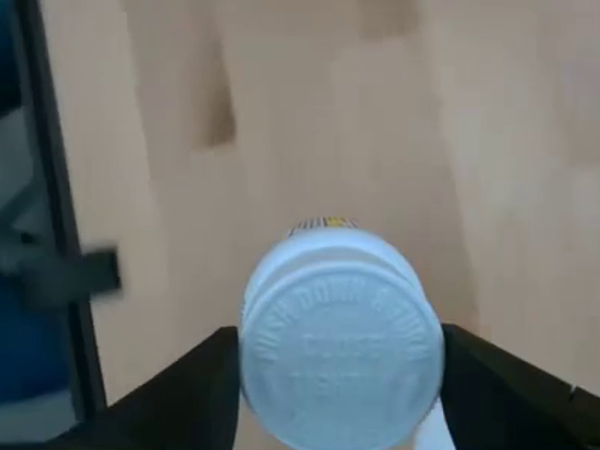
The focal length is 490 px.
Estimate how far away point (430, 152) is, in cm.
21.6
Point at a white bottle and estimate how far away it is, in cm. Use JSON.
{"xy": [341, 334], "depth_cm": 9.9}
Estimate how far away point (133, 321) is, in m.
0.243
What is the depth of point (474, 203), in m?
0.213
